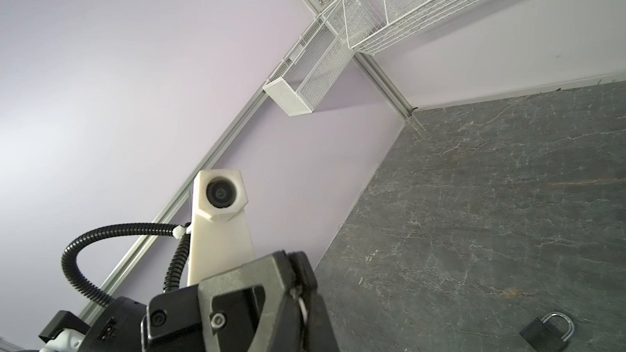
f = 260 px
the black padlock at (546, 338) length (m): 0.05
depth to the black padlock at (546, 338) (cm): 30
